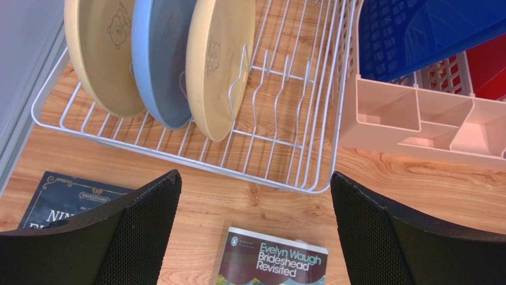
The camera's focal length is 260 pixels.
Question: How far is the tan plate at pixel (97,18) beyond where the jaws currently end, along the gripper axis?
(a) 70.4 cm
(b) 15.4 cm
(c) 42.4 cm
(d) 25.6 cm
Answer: (b) 15.4 cm

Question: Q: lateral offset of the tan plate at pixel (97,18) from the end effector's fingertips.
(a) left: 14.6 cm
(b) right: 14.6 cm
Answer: (a) left: 14.6 cm

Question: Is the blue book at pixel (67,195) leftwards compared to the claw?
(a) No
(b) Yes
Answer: (b) Yes

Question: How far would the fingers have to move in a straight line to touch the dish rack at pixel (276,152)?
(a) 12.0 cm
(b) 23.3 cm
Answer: (b) 23.3 cm

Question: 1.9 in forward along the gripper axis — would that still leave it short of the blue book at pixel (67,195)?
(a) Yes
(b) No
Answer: (a) Yes

